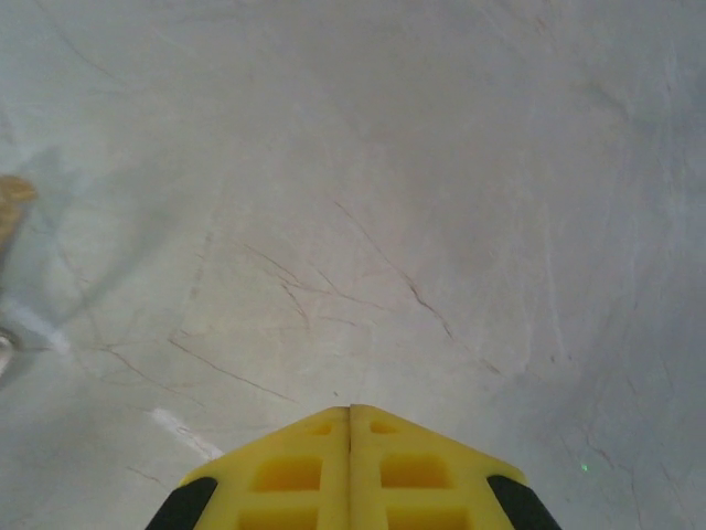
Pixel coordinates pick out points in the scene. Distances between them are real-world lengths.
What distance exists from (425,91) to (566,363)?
104mm

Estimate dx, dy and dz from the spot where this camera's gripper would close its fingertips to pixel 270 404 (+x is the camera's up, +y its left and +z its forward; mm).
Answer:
(-2, 21, 23)

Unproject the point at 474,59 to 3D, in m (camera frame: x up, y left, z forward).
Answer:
(0.055, -0.034, 0.114)

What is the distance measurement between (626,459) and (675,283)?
73 mm

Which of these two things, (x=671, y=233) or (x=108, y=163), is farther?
(x=671, y=233)

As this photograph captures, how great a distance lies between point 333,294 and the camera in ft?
0.38

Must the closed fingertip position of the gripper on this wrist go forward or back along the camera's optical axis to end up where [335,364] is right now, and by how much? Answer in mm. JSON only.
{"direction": "forward", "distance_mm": 26}

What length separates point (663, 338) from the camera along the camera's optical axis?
16.4 centimetres

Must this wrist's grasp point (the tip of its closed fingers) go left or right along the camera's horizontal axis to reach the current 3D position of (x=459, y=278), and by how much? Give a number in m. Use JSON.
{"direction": "right", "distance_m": 0.032}

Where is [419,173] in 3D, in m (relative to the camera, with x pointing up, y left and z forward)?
(0.025, -0.019, 0.115)

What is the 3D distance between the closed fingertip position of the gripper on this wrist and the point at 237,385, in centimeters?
3.4

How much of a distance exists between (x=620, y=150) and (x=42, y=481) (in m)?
0.18

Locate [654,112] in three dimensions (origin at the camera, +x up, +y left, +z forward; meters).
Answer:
(0.050, -0.099, 0.138)

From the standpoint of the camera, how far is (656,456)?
179 mm

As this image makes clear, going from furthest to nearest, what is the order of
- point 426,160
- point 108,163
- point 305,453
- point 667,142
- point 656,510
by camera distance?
point 656,510, point 667,142, point 426,160, point 108,163, point 305,453

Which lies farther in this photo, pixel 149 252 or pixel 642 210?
pixel 642 210

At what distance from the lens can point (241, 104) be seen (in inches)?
3.83

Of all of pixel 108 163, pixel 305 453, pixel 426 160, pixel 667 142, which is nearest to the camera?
pixel 305 453

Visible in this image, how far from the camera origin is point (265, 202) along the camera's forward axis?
0.340 ft

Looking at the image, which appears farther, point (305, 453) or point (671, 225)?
point (671, 225)

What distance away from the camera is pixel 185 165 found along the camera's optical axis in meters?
0.10

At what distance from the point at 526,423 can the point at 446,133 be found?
0.336 feet

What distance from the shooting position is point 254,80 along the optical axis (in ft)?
0.32

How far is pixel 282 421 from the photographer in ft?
0.39

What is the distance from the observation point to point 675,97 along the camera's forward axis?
0.14 metres
